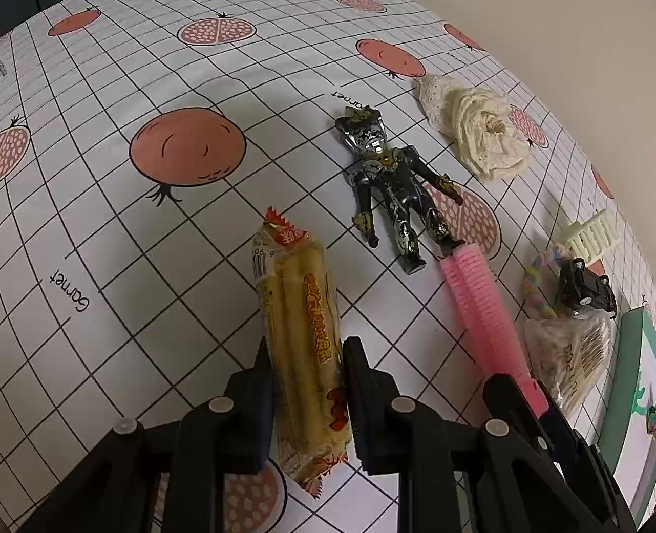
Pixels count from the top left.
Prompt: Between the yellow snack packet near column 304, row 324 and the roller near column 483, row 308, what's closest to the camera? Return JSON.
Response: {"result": "yellow snack packet"}

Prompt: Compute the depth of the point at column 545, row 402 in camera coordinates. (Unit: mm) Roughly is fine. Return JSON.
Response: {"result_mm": 130}

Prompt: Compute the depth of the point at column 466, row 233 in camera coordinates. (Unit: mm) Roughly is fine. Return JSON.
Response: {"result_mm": 194}

